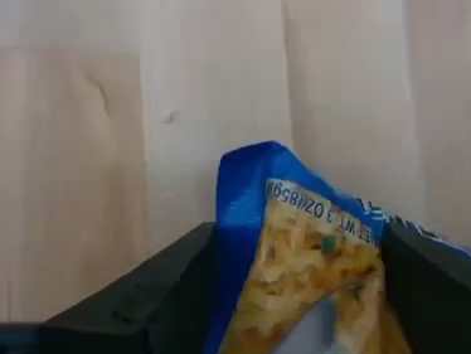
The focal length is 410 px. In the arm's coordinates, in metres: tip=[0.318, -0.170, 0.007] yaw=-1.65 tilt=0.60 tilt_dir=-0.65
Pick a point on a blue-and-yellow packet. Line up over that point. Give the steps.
Blue-and-yellow packet: at (297, 279)
Going straight down, the gripper lands at: (301, 240)
Error right in the picture ≈ -0.008 m
Error up in the picture ≈ -0.009 m
Picture right, in the arm's axes = (cos(yaw), sin(yaw)) = (cos(-1.65), sin(-1.65)) = (-0.079, -0.997)
Picture up, in the arm's axes = (-sin(yaw), cos(yaw)) = (0.997, -0.079)
Move = error right × picture right + error up × picture up = -0.008 × (-0.079, -0.997) + (-0.009) × (0.997, -0.079) = (-0.008, 0.009) m
Target = tip + move = (0.318, -0.170) + (-0.008, 0.009) = (0.310, -0.161) m
Length of the move = √((-0.008)² + 0.009²) = 0.012 m
Already lined up (within 0.02 m)? 0.012 < 0.02, so yes
